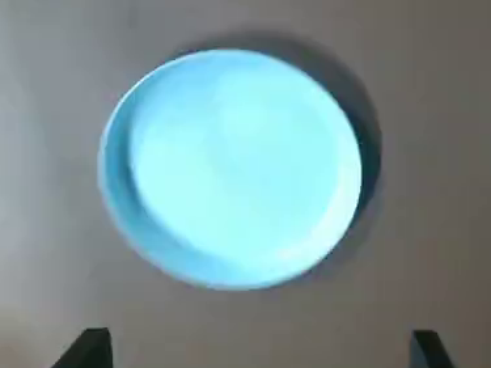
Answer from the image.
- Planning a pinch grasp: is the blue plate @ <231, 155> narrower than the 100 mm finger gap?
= no
